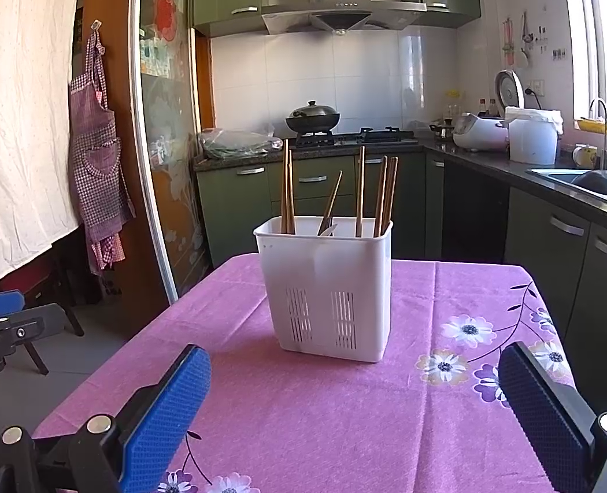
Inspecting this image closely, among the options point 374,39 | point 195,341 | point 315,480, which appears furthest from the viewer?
point 374,39

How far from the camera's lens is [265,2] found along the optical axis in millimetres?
1772

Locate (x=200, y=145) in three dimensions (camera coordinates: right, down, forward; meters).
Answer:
(-0.627, -0.595, 2.013)

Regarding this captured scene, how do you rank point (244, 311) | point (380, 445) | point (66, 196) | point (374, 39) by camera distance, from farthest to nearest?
1. point (374, 39)
2. point (66, 196)
3. point (244, 311)
4. point (380, 445)

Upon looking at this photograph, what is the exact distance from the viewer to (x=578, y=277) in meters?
0.68

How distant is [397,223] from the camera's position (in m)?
1.99

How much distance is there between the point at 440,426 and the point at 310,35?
7.894 feet

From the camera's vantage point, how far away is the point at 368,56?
2.15m

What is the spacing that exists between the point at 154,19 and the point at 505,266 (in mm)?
1713

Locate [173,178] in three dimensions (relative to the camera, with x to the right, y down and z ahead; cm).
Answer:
(-64.3, -32.9, 165.1)

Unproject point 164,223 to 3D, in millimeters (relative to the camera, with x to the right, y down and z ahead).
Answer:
(-623, -103, 1505)

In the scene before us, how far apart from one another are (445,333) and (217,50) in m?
2.37

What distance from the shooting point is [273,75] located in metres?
2.19

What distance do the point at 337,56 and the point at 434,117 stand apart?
79.6cm

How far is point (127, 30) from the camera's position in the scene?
111.1cm

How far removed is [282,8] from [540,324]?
1.94m

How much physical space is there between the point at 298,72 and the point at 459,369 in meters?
2.25

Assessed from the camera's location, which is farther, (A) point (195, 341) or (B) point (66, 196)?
(B) point (66, 196)

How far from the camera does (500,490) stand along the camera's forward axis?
8.06 inches

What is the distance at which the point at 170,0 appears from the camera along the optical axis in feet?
4.71

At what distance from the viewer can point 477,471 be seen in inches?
9.09

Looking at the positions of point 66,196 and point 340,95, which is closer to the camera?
point 66,196

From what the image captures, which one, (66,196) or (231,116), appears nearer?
(66,196)
